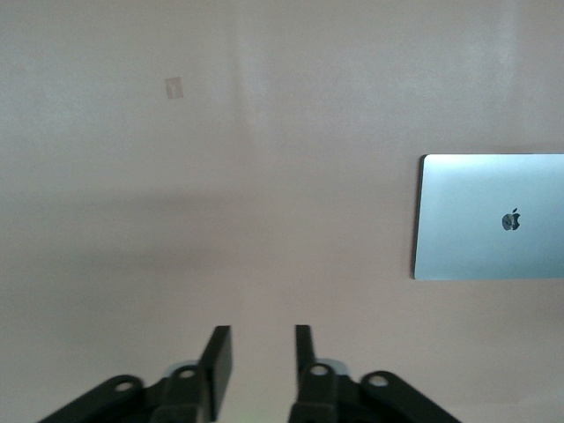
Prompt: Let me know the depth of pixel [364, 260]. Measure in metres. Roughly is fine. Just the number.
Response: 0.57

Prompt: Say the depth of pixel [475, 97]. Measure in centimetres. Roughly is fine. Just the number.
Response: 52

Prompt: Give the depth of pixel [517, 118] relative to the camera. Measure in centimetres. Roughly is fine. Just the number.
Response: 53

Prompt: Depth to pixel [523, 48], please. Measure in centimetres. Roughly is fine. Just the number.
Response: 50

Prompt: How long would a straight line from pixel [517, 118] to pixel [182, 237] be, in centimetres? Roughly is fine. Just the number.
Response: 56

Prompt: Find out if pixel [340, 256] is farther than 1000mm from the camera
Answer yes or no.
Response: No

